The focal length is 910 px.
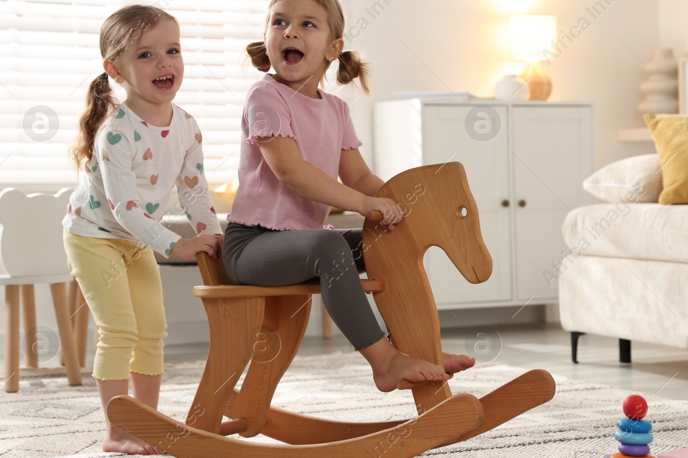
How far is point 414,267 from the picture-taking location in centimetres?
154

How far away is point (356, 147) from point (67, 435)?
0.89 metres

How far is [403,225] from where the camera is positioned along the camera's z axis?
5.04 feet

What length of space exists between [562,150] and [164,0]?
1712 millimetres

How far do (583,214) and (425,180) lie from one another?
1369 millimetres

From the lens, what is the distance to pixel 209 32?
3688 mm

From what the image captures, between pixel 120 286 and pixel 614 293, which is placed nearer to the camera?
pixel 120 286

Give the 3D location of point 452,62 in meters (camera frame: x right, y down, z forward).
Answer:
(0.48, -0.74, 4.02)

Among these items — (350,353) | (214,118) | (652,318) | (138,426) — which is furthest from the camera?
(214,118)

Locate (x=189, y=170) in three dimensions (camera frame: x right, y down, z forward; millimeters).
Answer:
(-313, -118, 1860)

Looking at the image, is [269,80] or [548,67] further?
[548,67]

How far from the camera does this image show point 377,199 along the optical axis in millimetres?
1517

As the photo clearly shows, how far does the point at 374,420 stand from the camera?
6.63 ft

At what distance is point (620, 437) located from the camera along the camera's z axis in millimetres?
1234

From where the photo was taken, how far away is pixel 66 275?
9.01 feet

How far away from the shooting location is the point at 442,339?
3573 mm

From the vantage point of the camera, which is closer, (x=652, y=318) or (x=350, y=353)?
(x=652, y=318)

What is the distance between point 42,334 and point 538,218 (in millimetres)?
1962

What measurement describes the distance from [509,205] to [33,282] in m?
1.88

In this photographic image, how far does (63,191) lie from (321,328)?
139 cm

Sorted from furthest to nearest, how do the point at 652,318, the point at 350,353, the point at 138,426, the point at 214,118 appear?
the point at 214,118 > the point at 350,353 > the point at 652,318 > the point at 138,426

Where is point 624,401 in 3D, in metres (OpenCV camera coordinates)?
(0.38, 0.24, 1.23)

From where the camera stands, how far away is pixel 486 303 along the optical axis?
364cm
